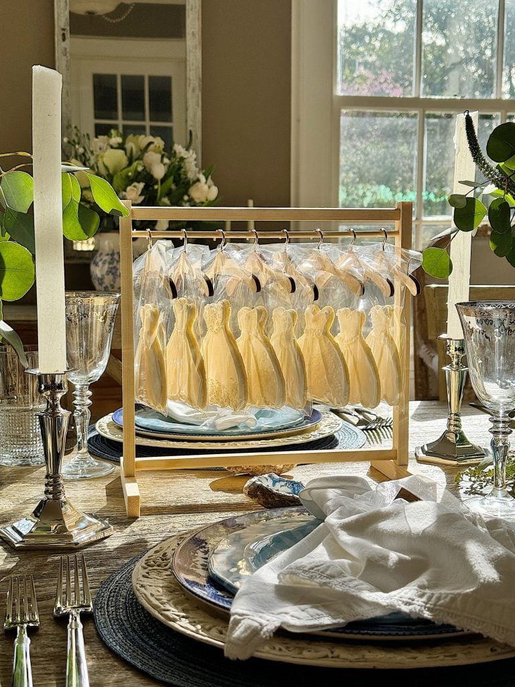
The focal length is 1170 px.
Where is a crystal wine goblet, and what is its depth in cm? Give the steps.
Position in the image: (87, 368)
Edges: (83, 477), (91, 291)
Size in pixels = √((91 - 83)² + (477 - 291)²) = 186 px
Physical size ≈ 21.8 cm
Distance = focal length · physical size / size in pixels = 1170 · 21.8 / 186 = 137.1 cm
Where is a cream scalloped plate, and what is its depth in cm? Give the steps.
Position in the image: (270, 441)
Edges: (102, 435), (342, 425)
Size in pixels = √((342 - 102)² + (435 - 425)²) = 240 px
Physical size ≈ 29.3 cm
Distance = focal length · physical size / size in pixels = 1170 · 29.3 / 240 = 142.8 cm
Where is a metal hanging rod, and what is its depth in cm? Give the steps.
Position in the image: (259, 235)
Edges: (132, 233), (397, 233)
Size in pixels = 397 - 132 = 265 px
Physical size ≈ 30.8 cm
Distance = focal length · physical size / size in pixels = 1170 · 30.8 / 265 = 136.0 cm
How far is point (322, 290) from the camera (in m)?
1.358
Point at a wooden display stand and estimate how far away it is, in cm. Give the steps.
Position in the image: (282, 215)
Edges: (125, 506), (397, 204)
Size in pixels = √((397 - 125)² + (506 - 204)²) = 406 px
Physical size ≈ 46.7 cm
Distance = focal length · physical size / size in pixels = 1170 · 46.7 / 406 = 134.6 cm
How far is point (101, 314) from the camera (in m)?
1.378
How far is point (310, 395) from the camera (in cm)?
134.6
